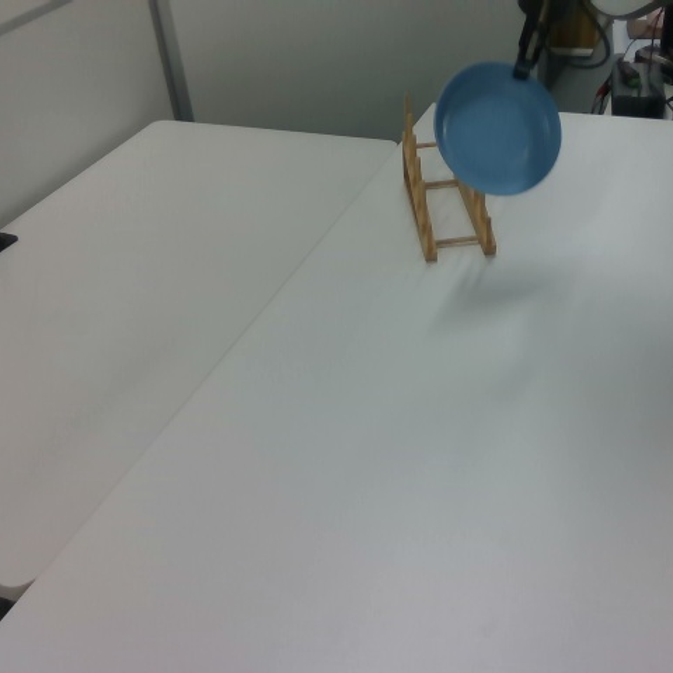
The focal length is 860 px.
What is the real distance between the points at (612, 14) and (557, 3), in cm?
14.9
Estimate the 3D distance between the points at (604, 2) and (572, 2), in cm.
16.9
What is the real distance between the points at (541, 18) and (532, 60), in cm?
5.6
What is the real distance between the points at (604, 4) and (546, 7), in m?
0.163
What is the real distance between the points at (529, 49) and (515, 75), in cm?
10.2
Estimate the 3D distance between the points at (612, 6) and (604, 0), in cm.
1.0
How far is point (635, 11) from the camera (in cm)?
94.9
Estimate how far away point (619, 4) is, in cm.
94.2
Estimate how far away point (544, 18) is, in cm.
111.5
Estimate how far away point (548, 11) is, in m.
1.105
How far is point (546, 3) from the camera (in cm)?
109.4
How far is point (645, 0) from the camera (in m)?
0.932
